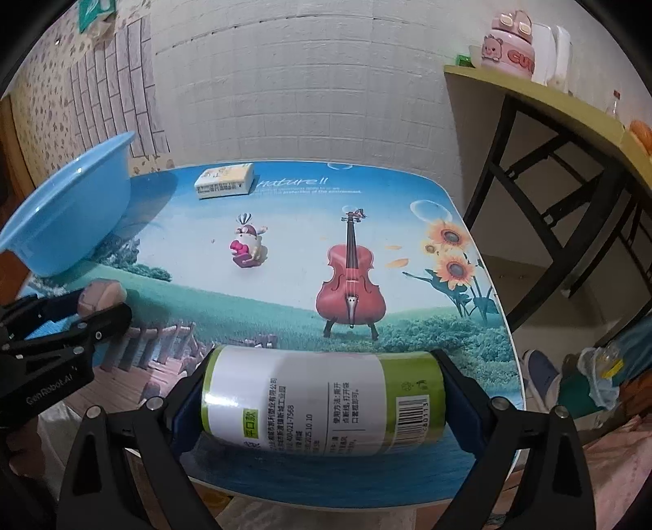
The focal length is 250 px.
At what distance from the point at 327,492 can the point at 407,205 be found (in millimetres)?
264

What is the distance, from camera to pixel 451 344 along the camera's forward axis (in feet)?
0.476

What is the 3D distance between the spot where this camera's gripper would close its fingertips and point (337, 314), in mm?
34

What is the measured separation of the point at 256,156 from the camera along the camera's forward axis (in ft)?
2.383

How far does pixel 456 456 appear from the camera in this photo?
97mm

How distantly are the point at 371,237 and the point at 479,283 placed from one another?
103 mm

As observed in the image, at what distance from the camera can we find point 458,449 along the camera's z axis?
9.9cm

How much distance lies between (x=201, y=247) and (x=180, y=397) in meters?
0.156

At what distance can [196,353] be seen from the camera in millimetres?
134

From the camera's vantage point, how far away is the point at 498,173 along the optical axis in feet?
1.588

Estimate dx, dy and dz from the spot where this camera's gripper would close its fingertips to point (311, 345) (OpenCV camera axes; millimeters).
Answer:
(-10, 2, 14)

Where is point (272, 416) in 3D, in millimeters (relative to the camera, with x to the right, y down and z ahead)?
(-19, 47, 75)

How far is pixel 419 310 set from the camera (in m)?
0.164

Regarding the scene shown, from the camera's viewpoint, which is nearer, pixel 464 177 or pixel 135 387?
pixel 135 387

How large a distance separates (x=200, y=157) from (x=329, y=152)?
0.462 meters

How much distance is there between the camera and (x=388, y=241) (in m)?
0.211

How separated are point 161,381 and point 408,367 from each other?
0.456 ft

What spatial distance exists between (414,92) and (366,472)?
769 mm

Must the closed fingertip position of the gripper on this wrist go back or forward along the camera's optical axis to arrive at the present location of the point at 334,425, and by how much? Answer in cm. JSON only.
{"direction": "back", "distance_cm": 5.3}

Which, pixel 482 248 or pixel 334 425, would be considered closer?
pixel 334 425

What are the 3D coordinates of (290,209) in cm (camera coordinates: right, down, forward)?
(-3.6, -7.0, 23.9)

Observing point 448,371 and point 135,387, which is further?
point 135,387

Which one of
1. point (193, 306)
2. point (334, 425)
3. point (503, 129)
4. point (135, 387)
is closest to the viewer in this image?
point (334, 425)

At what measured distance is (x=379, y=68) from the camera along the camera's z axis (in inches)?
18.60

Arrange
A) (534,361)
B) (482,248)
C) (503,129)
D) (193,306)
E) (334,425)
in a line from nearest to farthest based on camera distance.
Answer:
1. (334,425)
2. (193,306)
3. (503,129)
4. (534,361)
5. (482,248)

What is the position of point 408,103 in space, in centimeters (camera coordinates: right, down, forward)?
(22.9, -49.2, 53.9)

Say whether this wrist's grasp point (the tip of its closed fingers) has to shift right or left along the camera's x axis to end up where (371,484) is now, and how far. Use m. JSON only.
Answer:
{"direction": "right", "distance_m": 0.021}
